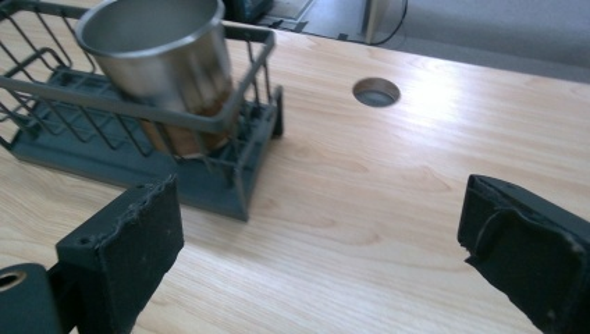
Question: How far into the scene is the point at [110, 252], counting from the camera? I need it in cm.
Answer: Approx. 5.9cm

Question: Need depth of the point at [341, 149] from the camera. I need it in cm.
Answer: Approx. 27.3cm

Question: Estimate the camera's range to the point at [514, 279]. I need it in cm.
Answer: Approx. 7.1cm

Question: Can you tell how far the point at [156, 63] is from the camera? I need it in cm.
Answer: Approx. 14.4cm

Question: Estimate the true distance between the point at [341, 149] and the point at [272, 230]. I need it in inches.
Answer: Approx. 3.9in

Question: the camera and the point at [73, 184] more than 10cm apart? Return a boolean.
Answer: True

